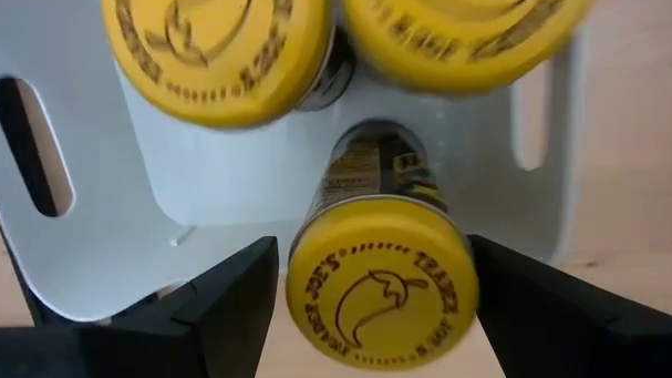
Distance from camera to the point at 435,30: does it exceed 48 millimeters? yes
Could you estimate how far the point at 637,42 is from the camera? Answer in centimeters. 16.4 centimeters
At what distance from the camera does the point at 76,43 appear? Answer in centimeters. 15.9 centimeters
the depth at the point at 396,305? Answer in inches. 3.1 inches
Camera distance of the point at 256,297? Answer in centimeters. 8.9 centimeters
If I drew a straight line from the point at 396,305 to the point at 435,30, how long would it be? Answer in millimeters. 57 millimeters
